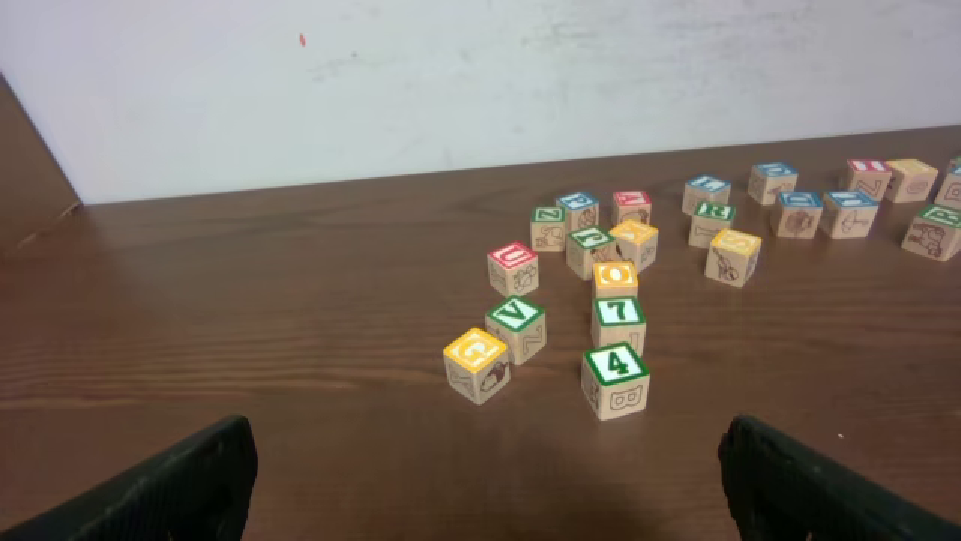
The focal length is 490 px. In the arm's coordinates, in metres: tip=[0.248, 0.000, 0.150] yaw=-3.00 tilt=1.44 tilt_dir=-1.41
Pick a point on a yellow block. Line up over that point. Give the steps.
Yellow block: at (476, 365)
Spot straight below the gripper: below the picture
Offset right in the picture ≈ -0.016 m
Offset up in the picture ≈ 0.151 m
Picture right, in the arm's axes = (cos(yaw), sin(yaw)) = (cos(-3.00), sin(-3.00)) = (-0.990, -0.141)
Picture up, in the arm's axes = (-sin(yaw), cos(yaw)) = (0.141, -0.990)
Move = offset right * picture right + offset up * picture up = -0.016 * (-0.990, -0.141) + 0.151 * (0.141, -0.990) = (0.037, -0.147) m
Goal = tip + move = (0.248, 0.000) + (0.037, -0.147) = (0.285, -0.147) m
Length of the move = sqrt(0.037^2 + (-0.147)^2) = 0.152 m
Lined up before moving (within 0.02 m)? 0.152 >= 0.02, so no
